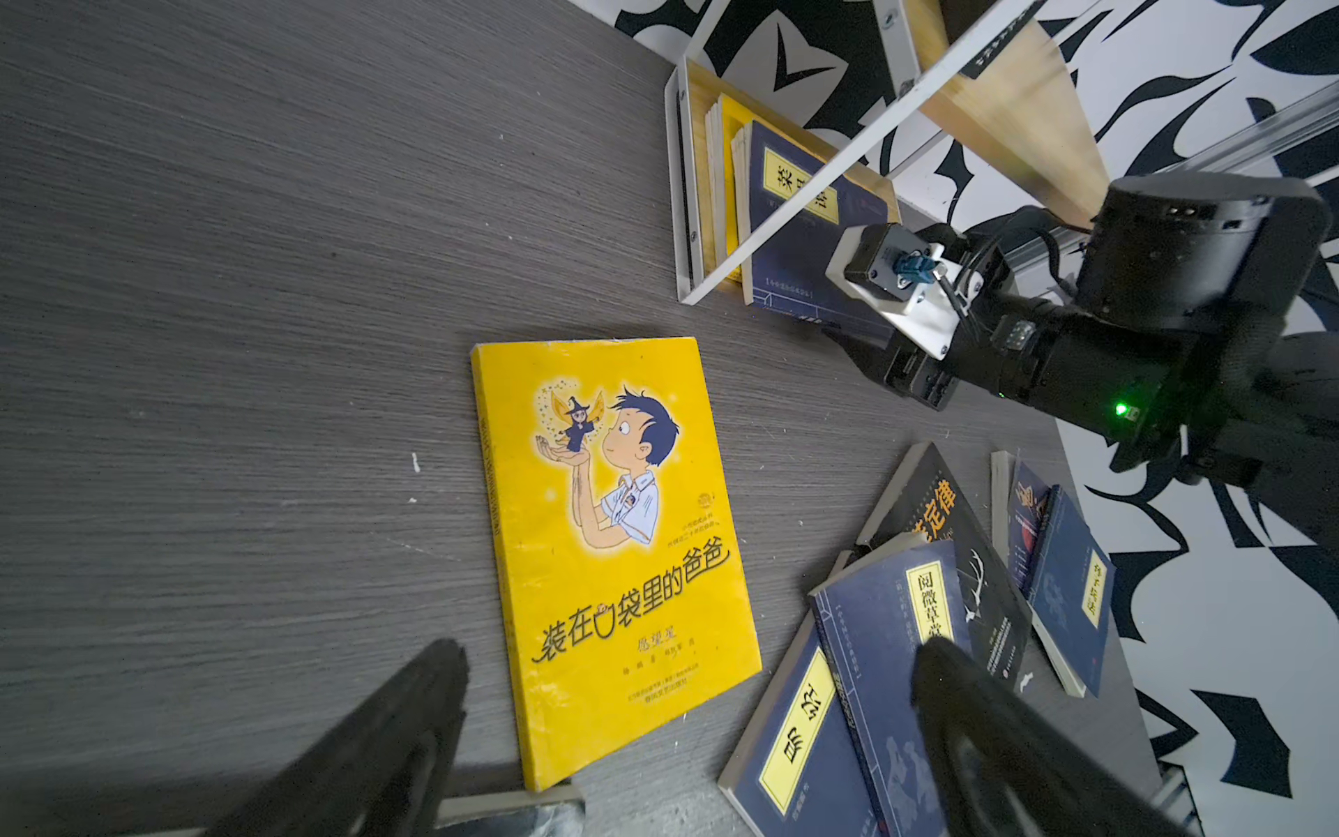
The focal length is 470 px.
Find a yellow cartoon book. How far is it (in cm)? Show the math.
Pixel: (621, 570)
Endpoints: (498, 569), (736, 539)
Size in pixels = √((736 - 498)² + (569 - 539)²) = 240 px
Actual size ≈ 14.7 cm
Depth = focal length × actual size / size in pixels = 470 × 14.7 / 240 = 28.8 cm
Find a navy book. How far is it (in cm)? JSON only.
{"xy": [890, 602], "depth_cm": 36.7}
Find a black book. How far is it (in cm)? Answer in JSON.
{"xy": [923, 503], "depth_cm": 44.5}
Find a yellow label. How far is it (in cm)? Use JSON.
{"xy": [788, 757], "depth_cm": 30.0}
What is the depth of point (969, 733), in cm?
8.2
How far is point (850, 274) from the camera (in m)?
0.27
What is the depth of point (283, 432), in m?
0.21
